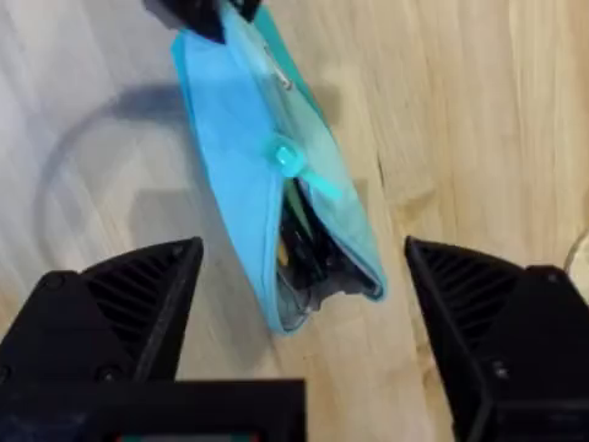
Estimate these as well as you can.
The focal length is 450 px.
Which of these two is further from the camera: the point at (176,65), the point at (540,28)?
point at (540,28)
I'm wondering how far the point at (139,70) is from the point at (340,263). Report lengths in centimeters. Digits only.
20.3
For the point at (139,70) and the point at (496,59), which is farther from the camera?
point at (496,59)
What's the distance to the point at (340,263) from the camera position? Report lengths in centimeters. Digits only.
34.0
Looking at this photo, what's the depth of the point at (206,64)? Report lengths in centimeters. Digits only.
28.2
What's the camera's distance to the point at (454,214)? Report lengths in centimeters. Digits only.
41.2
